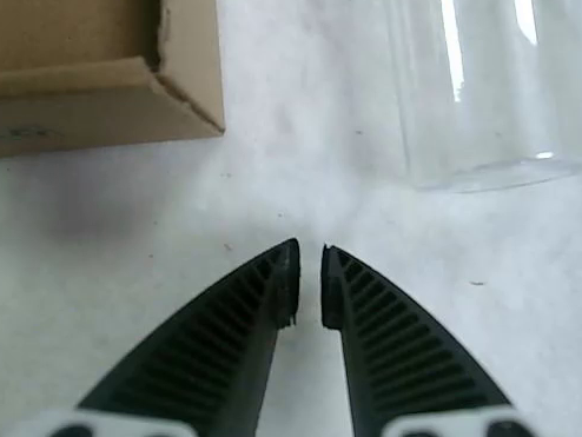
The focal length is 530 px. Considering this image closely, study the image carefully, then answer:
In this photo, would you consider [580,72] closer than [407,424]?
No

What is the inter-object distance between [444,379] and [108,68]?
0.085m

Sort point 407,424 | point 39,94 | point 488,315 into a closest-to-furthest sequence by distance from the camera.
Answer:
point 407,424 → point 39,94 → point 488,315

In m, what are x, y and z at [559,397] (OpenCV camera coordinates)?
(0.089, 0.060, 0.174)

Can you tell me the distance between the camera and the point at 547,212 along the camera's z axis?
0.181m

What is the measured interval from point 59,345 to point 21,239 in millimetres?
39

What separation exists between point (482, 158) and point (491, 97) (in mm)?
23

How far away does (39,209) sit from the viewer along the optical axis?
7.63 inches

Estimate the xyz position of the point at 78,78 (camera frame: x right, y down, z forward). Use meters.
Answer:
(-0.041, -0.027, 0.107)

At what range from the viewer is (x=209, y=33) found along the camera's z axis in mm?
164

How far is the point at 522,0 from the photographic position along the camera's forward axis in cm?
18.6

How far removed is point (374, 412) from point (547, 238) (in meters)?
0.122

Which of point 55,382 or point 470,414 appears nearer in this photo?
point 470,414

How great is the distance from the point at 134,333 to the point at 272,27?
0.117 m

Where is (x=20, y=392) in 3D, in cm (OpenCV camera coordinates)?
(-9.0, 5.8, 18.8)

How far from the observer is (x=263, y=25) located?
19.1 cm

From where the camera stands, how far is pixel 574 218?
0.180 metres

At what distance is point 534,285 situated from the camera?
17.8 centimetres

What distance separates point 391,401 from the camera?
89 millimetres

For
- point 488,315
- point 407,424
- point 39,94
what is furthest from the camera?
point 488,315

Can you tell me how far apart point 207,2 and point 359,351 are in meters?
0.122

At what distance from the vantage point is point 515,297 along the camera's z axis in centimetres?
17.8

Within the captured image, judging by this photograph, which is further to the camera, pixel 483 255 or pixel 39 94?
pixel 483 255
